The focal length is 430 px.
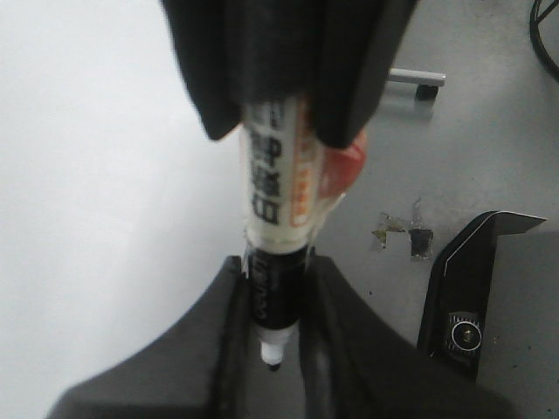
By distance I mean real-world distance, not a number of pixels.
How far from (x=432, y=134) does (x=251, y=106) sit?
1.18m

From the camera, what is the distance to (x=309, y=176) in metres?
0.08

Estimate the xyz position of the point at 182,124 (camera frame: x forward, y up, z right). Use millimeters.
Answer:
(335, 51, -77)

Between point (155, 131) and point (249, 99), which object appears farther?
point (155, 131)

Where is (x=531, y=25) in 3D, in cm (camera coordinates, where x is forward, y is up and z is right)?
(122.0, 46.5, 71.0)

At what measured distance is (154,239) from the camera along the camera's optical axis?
0.33 meters

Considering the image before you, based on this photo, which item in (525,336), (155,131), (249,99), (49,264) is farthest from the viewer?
(525,336)

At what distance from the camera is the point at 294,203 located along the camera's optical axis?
0.09 meters

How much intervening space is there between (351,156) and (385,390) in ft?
0.15

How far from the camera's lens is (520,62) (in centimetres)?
120.7

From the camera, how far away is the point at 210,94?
67 millimetres

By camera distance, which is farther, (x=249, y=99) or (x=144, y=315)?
(x=144, y=315)

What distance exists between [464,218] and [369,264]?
260 mm

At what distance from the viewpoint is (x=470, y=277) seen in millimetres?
852

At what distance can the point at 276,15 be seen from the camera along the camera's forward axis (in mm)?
53

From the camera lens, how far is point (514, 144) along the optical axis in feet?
3.68

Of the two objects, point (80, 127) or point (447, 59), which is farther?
point (447, 59)

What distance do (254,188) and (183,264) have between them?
274mm

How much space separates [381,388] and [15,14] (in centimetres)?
29.4

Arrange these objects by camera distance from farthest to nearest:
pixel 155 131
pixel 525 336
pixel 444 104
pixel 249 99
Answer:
pixel 444 104
pixel 525 336
pixel 155 131
pixel 249 99

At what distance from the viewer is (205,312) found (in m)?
0.09

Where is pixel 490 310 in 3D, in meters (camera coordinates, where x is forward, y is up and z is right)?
(0.775, -0.216, 0.377)

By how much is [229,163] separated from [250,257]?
0.879 ft
